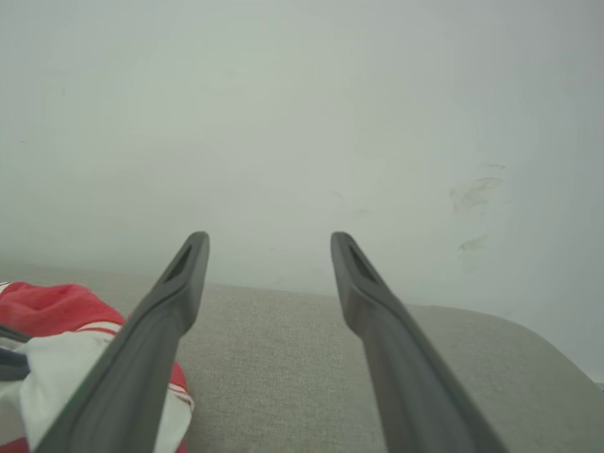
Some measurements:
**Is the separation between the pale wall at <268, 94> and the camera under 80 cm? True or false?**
True.

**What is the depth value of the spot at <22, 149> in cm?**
51.9 cm.

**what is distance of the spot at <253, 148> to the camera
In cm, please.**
52.9 cm.

